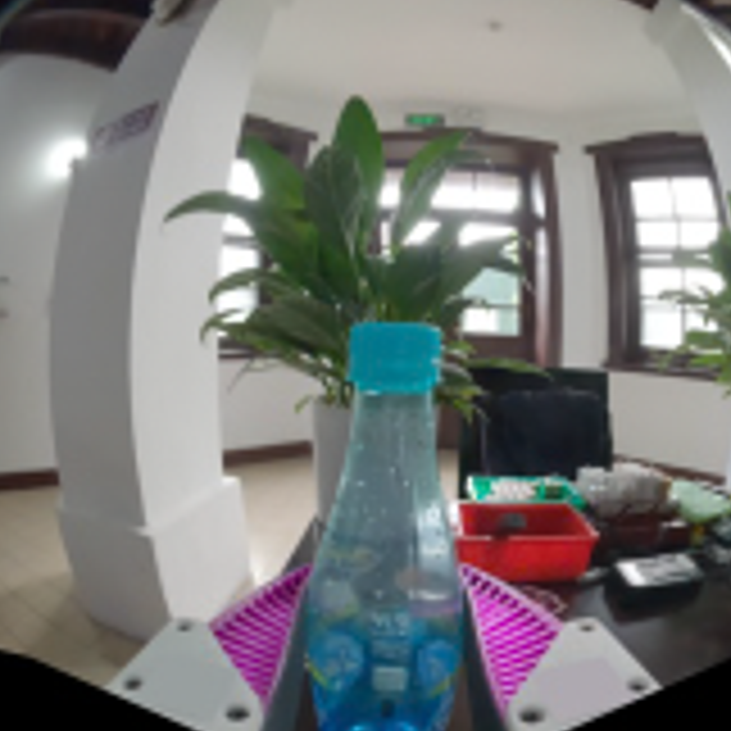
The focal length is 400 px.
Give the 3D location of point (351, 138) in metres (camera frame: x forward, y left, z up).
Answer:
(0.414, 0.019, 0.271)

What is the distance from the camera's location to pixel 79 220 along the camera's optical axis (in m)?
0.919

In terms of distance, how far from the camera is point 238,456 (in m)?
3.185

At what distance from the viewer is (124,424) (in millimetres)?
899

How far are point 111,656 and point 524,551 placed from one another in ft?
4.400

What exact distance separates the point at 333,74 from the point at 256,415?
2989 mm

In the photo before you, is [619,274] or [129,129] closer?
[129,129]

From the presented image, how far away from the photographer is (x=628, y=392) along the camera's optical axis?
112.80 inches

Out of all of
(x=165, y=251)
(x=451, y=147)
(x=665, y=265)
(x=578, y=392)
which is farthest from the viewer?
(x=665, y=265)

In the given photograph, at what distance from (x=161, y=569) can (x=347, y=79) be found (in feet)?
11.458

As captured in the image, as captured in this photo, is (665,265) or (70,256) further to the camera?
(665,265)

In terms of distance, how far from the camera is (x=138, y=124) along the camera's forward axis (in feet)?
2.879

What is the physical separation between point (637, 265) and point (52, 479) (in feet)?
16.689

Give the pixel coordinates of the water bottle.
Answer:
(388, 542)

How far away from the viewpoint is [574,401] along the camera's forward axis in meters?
0.865

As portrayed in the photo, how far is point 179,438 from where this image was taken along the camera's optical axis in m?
1.107

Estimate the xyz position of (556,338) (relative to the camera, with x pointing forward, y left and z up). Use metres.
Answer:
(3.083, -1.600, 0.265)

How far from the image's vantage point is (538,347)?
10.769 ft
